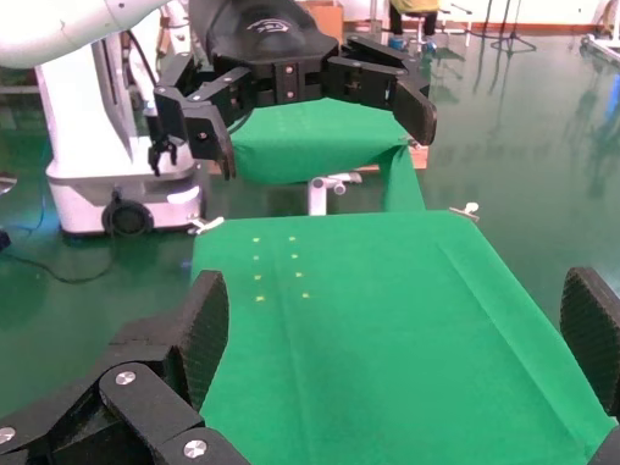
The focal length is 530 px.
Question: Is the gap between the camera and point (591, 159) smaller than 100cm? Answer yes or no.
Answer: No.

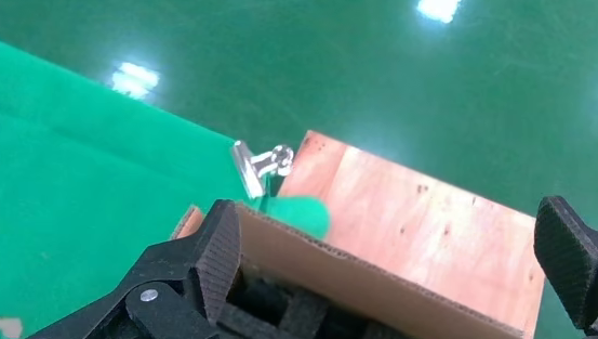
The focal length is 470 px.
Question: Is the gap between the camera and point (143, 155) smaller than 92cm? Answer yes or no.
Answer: Yes.

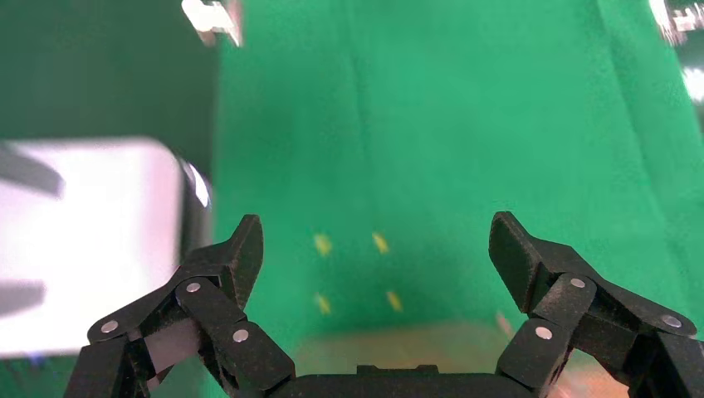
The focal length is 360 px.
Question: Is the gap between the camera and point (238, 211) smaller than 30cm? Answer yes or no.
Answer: No.

